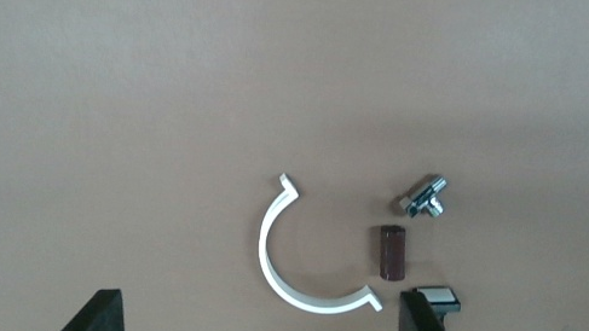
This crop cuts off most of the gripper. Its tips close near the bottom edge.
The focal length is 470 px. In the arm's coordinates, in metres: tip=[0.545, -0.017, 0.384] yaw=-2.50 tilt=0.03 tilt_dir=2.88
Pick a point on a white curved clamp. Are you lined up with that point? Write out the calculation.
White curved clamp: pixel (357, 298)
Where the gripper would land: (275, 156)
Offset right in the picture ≈ 0.094 m
Offset up in the picture ≈ -0.175 m
Picture right, in the arm's axes = (cos(yaw), sin(yaw)) = (cos(-2.50), sin(-2.50)) = (-0.801, -0.598)
Picture up, in the arm's axes = (-sin(yaw), cos(yaw)) = (0.598, -0.801)
Move = offset right × picture right + offset up × picture up = 0.094 × (-0.801, -0.598) + (-0.175) × (0.598, -0.801) = (-0.180, 0.084) m
Target = tip + move = (0.545, -0.017) + (-0.180, 0.084) = (0.365, 0.067) m
Distance to move = √((-0.180)² + 0.084²) = 0.199 m
Lined up (within 0.02 m)? 0.199 ≥ 0.02, so no
